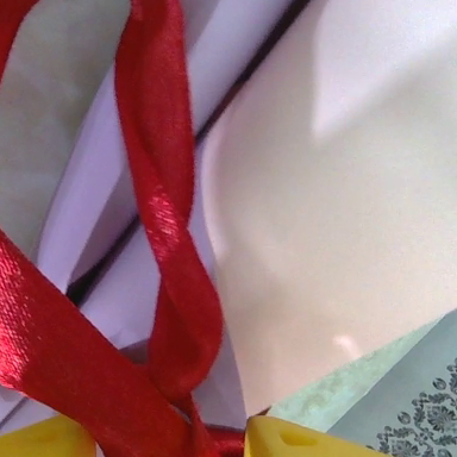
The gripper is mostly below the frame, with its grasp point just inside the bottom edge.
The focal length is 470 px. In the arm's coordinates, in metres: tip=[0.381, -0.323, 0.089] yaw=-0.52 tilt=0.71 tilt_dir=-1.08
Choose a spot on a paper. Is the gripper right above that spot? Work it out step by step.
Paper: pixel (106, 179)
Going straight down, the gripper lands at: (171, 436)
Gap right in the picture ~ 0.012 m (measured in the arm's xy plane; from this camera angle, the point appears left of the landing spot)
Gap up in the picture ~ 0.035 m
Picture right, in the arm's axes = (cos(yaw), sin(yaw)) = (cos(-0.52), sin(-0.52)) = (0.868, -0.497)
Picture up, in the arm's axes = (-sin(yaw), cos(yaw)) = (0.497, 0.868)
Move = gap right * picture right + gap up * picture up = 0.012 * (0.868, -0.497) + 0.035 * (0.497, 0.868) = (0.028, 0.024) m
New position = tip + move = (0.381, -0.323) + (0.028, 0.024) = (0.409, -0.299) m
Distance to move = sqrt(0.028**2 + 0.024**2) = 0.037 m
Lined up (within 0.02 m)? 0.037 >= 0.02, so no
